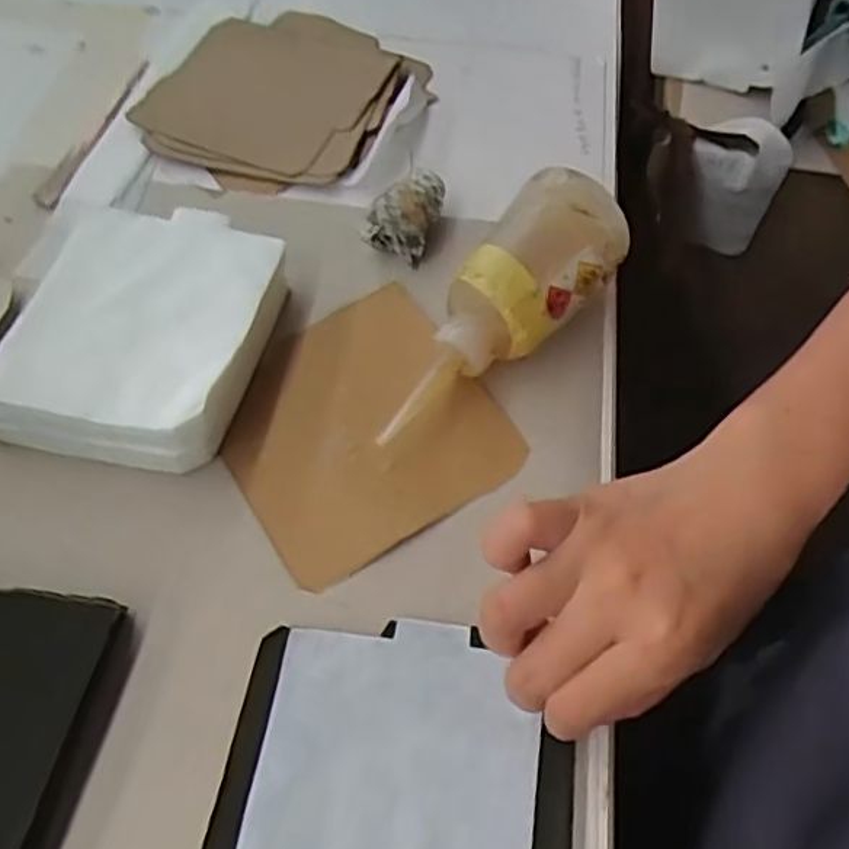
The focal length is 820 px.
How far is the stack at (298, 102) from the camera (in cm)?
54.3
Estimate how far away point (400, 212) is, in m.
0.459
